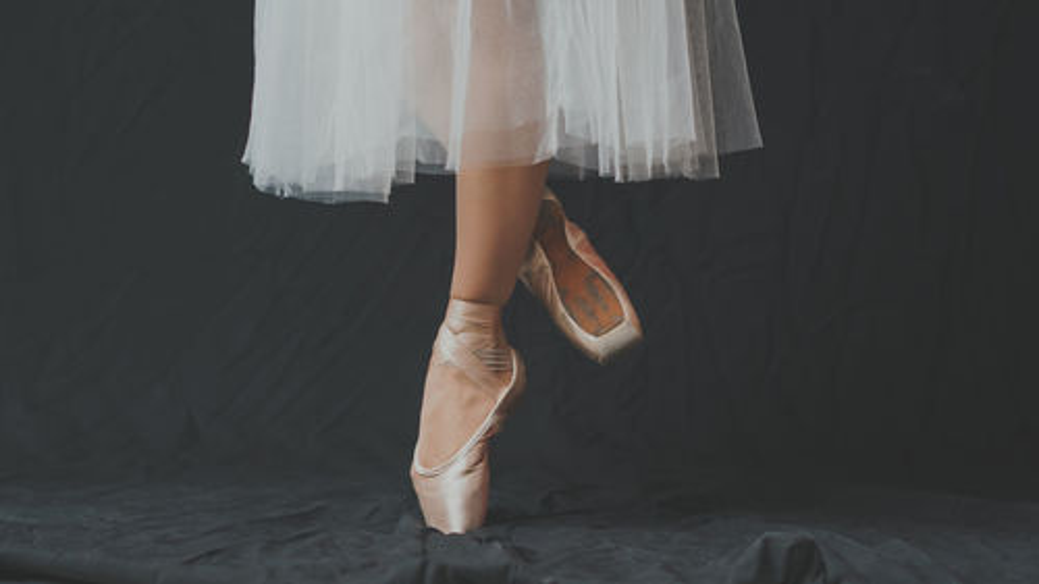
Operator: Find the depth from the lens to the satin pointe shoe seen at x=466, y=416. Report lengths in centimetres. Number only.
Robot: 218.6
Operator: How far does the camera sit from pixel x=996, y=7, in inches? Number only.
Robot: 107.3
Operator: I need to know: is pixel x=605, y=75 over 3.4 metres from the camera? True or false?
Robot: false
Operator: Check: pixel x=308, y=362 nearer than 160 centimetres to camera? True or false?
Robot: false
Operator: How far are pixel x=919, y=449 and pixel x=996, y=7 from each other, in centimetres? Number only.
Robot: 65.4
